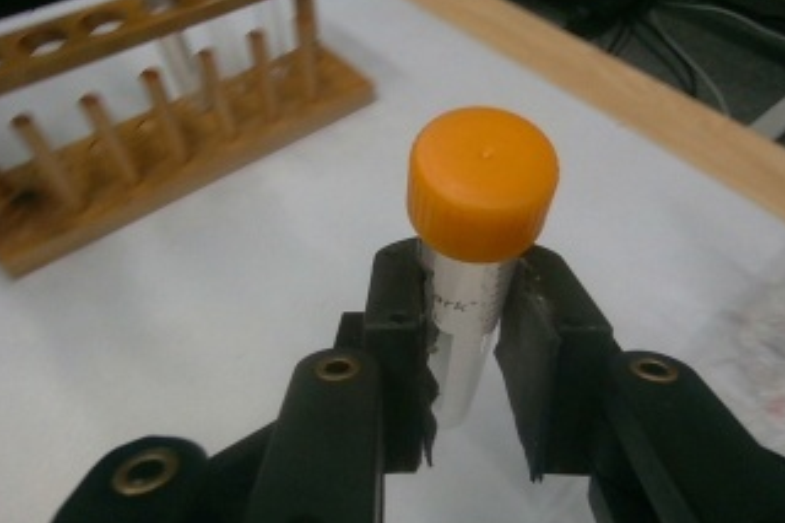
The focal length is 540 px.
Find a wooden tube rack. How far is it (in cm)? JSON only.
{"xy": [50, 202], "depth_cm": 28.8}
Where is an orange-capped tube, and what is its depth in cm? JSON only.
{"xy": [482, 163], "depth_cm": 6.0}
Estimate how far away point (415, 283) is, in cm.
8.6
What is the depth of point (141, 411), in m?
0.236
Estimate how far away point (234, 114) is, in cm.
33.5
